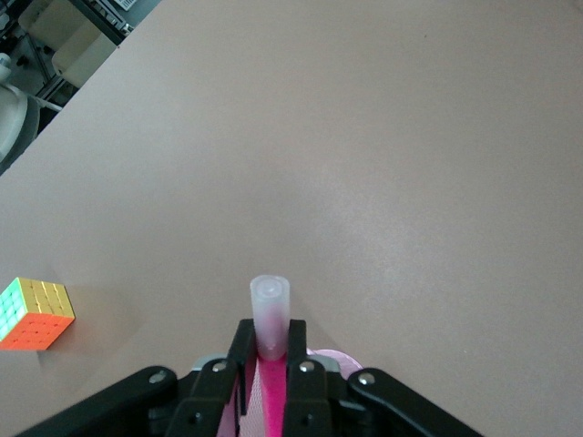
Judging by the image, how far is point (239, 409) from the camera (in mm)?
123

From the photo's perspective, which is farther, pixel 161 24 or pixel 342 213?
pixel 161 24

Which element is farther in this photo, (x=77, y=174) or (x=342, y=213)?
(x=77, y=174)

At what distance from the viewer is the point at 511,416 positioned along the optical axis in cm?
23.7

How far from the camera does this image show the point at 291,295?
1.091 feet

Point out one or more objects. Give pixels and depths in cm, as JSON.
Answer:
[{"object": "magenta-pink marker", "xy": [271, 319], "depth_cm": 14.4}]

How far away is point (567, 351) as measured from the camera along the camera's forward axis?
9.32 inches

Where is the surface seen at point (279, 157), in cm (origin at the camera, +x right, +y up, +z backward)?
(-1.6, 7.2, -39.3)

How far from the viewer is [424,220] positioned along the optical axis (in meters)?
0.305

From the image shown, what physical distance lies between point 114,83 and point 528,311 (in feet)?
2.144

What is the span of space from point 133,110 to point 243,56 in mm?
197

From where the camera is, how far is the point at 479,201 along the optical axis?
291mm

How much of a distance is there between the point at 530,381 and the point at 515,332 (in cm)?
3.2

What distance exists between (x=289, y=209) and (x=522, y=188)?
207mm

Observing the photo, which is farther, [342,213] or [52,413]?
[52,413]

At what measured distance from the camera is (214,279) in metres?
0.375

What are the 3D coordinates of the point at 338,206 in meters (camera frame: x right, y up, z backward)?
(0.043, 0.016, -0.344)

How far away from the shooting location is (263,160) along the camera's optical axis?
40.1cm
